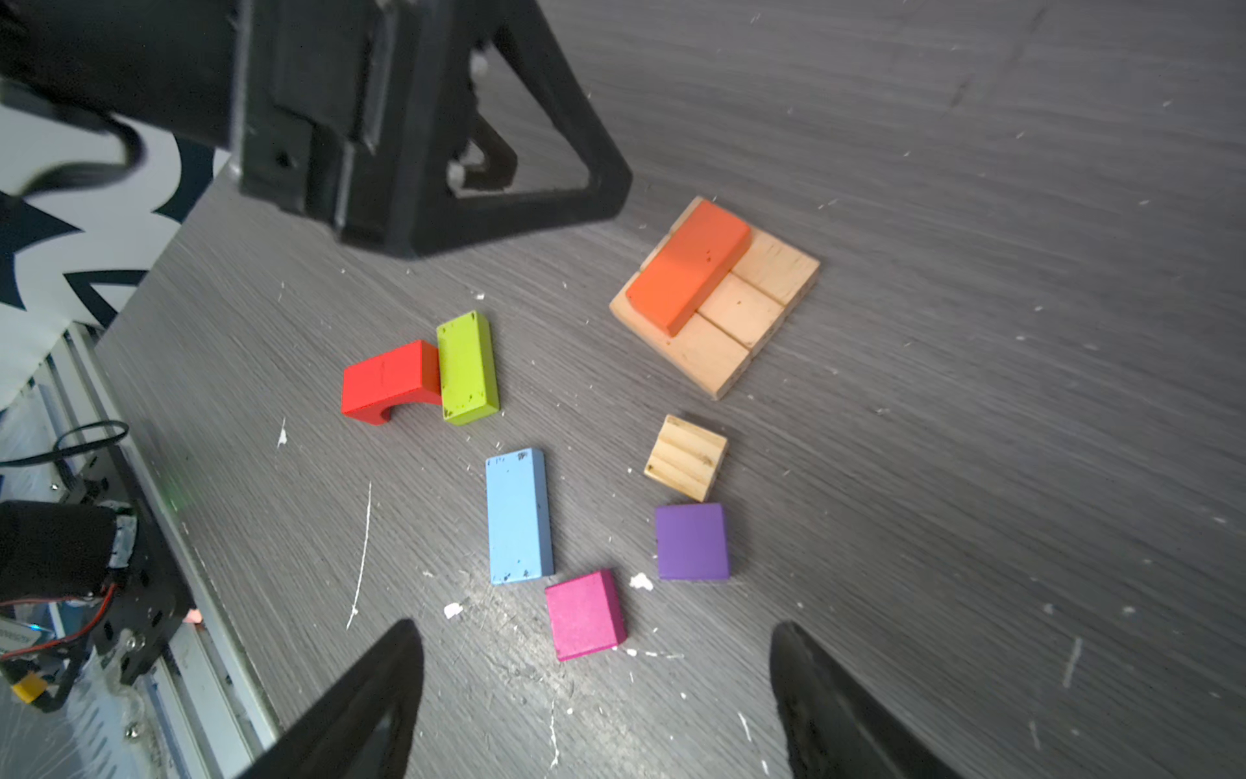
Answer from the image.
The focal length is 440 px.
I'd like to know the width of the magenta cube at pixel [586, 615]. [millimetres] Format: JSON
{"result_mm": 32}

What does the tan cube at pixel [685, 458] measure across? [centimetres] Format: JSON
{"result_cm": 3.0}

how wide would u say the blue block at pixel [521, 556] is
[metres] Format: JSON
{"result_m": 0.031}

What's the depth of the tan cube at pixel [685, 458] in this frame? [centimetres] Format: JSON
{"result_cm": 19.9}

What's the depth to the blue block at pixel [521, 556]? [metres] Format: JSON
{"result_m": 0.213}

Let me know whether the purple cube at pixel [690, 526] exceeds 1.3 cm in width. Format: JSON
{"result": true}

